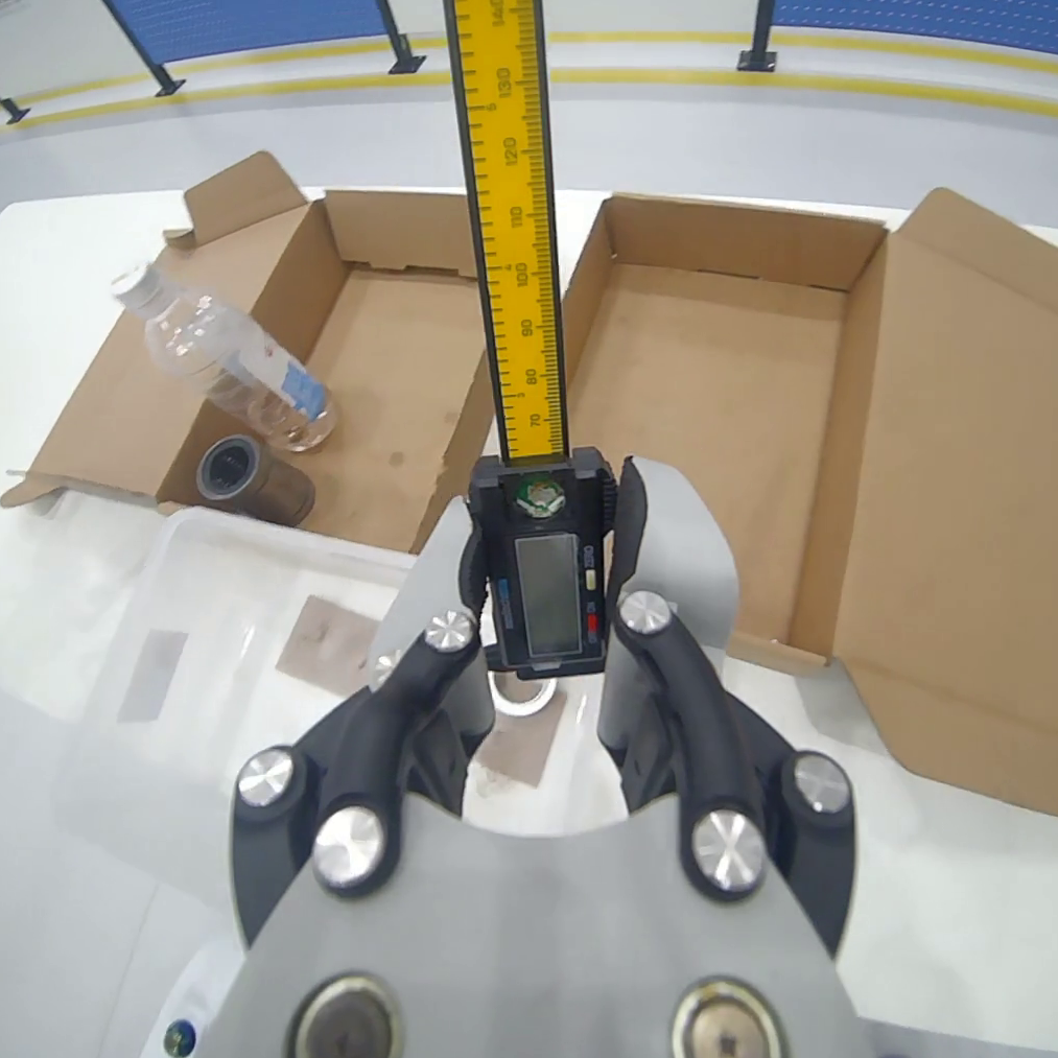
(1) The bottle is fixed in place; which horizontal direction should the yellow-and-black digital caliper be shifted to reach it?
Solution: left
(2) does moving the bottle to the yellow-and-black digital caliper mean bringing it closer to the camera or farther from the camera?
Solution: closer
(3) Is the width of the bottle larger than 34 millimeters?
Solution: yes
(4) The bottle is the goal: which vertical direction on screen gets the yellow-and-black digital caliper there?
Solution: up
